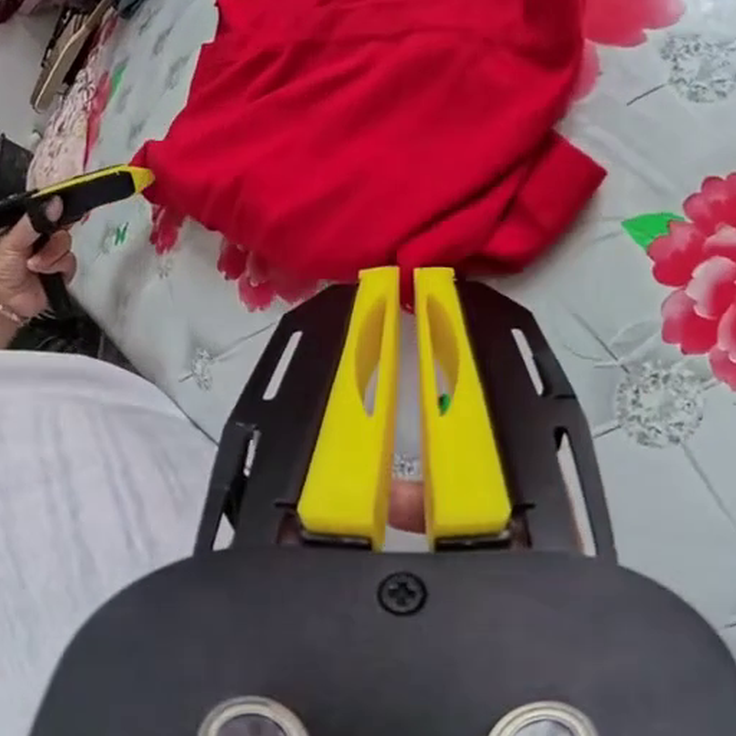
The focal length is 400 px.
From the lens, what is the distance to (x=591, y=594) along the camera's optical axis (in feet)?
0.16

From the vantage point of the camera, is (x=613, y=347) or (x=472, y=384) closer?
(x=472, y=384)

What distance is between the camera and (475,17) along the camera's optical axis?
13.3 cm

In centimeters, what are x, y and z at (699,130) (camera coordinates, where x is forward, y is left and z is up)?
(10.1, -12.7, 8.3)

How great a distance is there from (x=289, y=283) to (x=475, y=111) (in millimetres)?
144

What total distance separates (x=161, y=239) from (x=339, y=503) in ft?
1.19

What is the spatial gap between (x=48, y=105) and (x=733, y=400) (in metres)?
1.40

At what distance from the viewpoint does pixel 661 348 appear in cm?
12.4

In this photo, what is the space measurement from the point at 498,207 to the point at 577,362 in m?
0.07

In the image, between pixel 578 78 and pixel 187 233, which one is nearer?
pixel 578 78

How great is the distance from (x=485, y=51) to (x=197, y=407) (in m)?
0.30

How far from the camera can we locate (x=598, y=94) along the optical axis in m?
0.12

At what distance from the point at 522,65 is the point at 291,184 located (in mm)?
126

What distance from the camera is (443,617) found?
49mm

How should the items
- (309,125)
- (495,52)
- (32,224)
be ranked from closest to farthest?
(495,52) < (309,125) < (32,224)

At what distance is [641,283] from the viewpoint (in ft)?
0.41

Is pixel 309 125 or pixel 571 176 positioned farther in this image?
pixel 309 125

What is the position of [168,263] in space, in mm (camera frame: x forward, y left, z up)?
(330, 181, 87)

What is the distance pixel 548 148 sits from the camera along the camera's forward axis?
5.32 inches

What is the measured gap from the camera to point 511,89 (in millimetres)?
133

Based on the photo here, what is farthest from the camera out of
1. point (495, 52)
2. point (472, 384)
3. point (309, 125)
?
point (309, 125)

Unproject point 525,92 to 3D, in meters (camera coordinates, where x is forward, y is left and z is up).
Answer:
(0.130, -0.065, 0.110)

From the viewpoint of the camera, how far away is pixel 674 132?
0.351 ft
